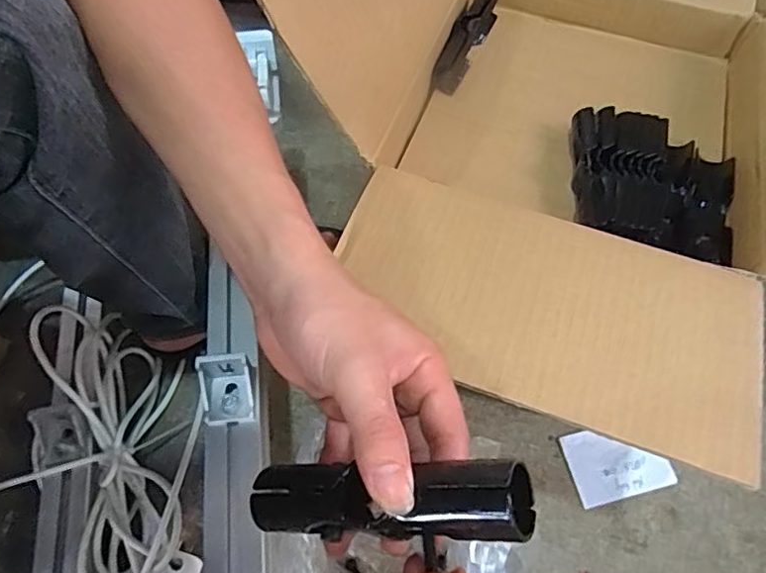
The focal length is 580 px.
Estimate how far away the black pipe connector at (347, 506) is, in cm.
25.7
